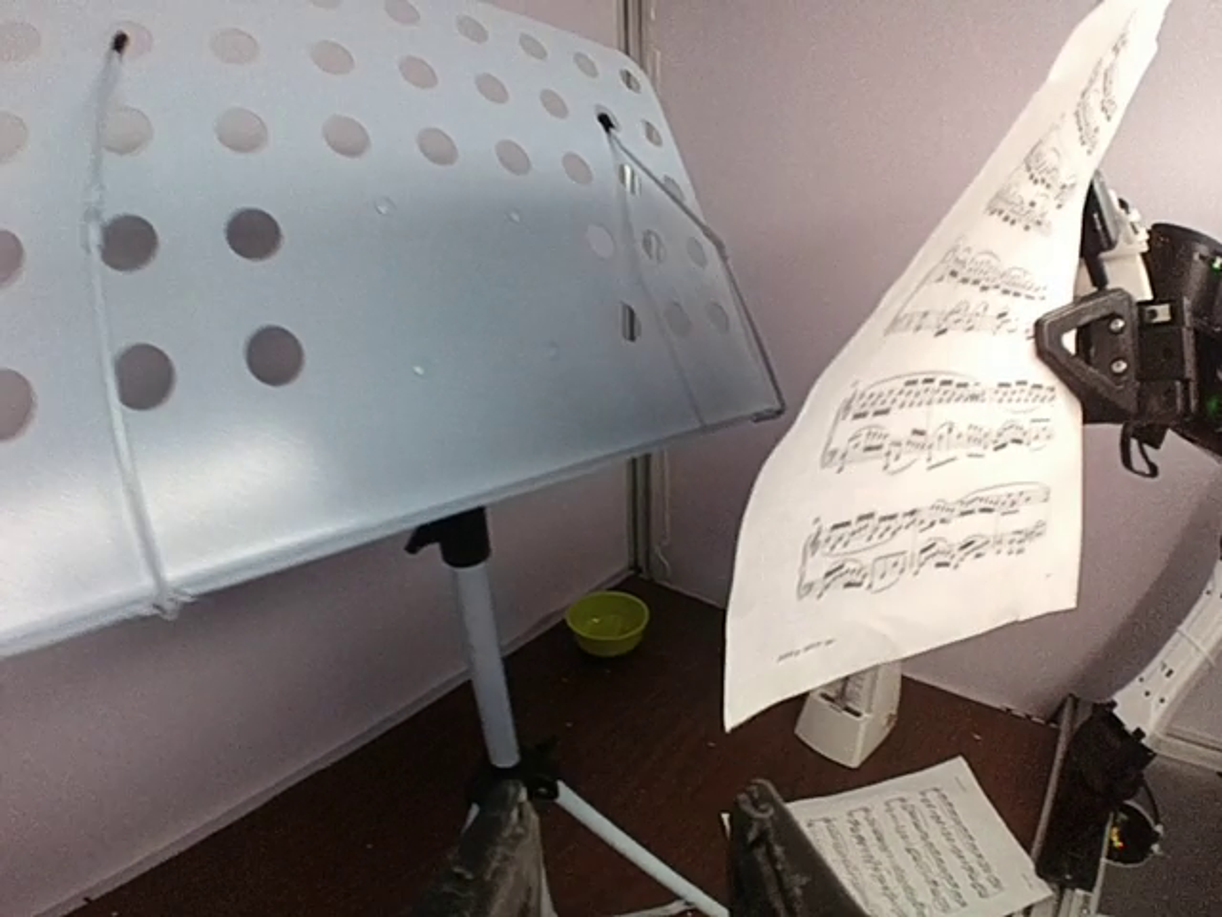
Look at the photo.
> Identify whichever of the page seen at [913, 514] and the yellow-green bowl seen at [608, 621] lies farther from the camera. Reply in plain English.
Of the two, the page seen at [913, 514] and the yellow-green bowl seen at [608, 621], the farther is the yellow-green bowl.
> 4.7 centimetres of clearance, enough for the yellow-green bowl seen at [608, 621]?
no
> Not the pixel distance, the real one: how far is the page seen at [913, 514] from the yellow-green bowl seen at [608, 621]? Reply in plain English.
The actual distance between the page seen at [913, 514] and the yellow-green bowl seen at [608, 621] is close to 72.5 centimetres.
